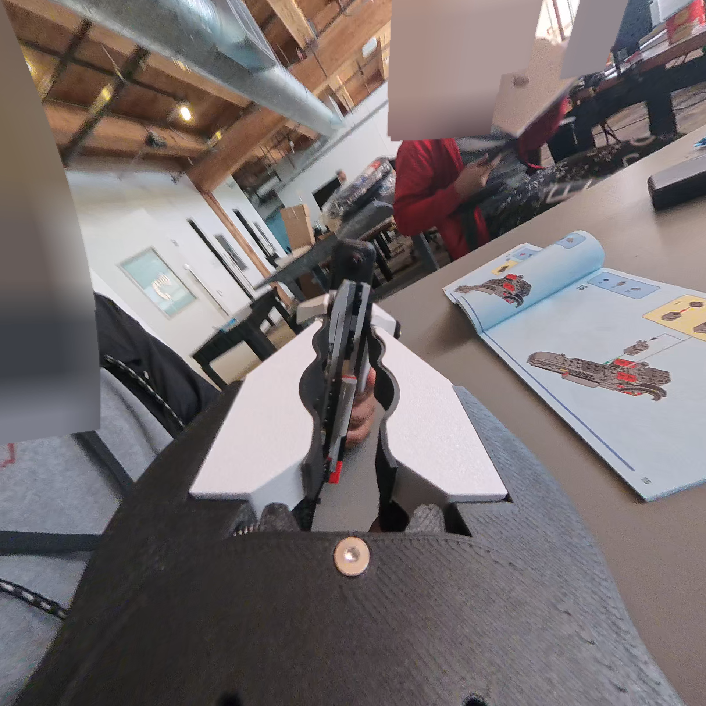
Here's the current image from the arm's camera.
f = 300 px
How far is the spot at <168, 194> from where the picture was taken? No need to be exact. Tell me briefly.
Roughly 4.82 meters from the viewpoint.
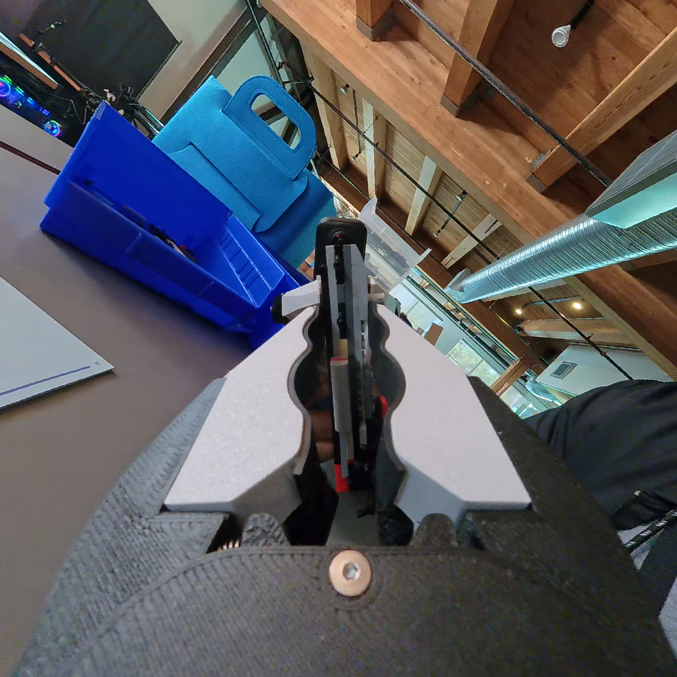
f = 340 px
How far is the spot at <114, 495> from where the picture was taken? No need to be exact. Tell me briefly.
Roughly 0.07 meters from the viewpoint.
